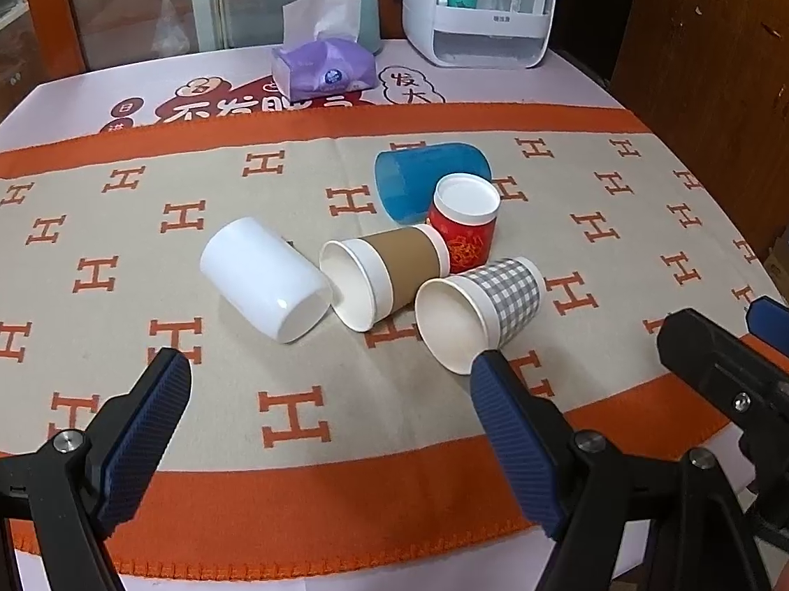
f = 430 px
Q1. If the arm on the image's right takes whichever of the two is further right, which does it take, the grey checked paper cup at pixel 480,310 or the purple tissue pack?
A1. the grey checked paper cup

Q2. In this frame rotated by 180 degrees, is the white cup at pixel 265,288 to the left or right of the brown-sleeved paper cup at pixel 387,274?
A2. right

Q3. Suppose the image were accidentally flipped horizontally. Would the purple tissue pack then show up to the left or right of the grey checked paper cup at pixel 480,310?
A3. right

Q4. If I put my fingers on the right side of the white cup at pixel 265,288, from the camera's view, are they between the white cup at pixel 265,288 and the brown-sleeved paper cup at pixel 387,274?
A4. yes

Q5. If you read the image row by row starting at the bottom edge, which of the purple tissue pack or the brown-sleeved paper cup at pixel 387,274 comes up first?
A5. the brown-sleeved paper cup

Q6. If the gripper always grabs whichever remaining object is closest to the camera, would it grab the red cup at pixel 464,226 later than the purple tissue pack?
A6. no

